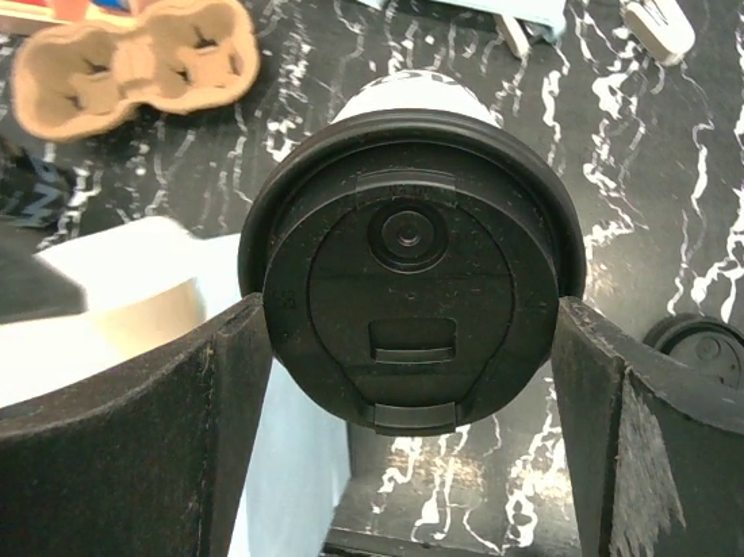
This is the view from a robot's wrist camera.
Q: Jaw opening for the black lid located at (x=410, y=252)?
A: 7.6 centimetres.
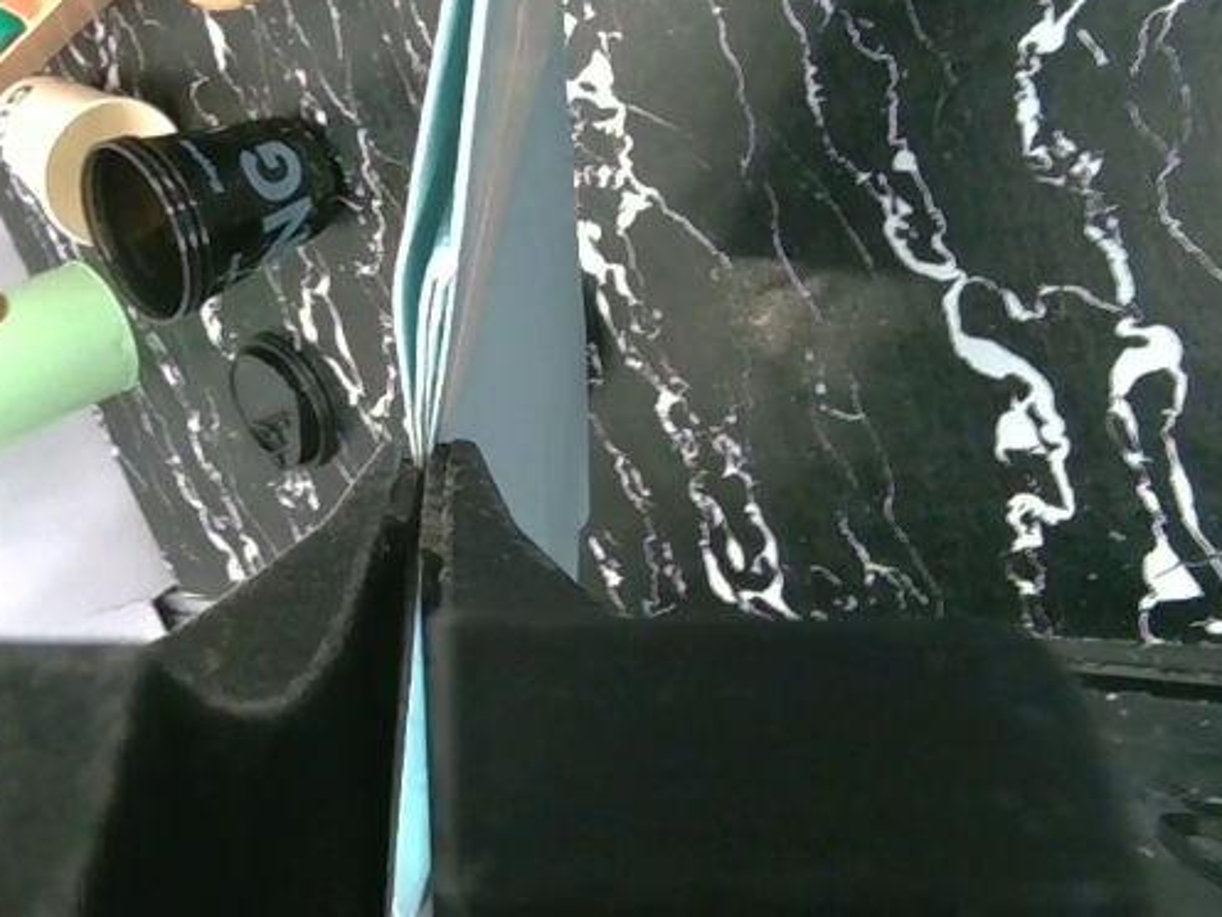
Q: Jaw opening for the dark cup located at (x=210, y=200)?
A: 6.9 centimetres.
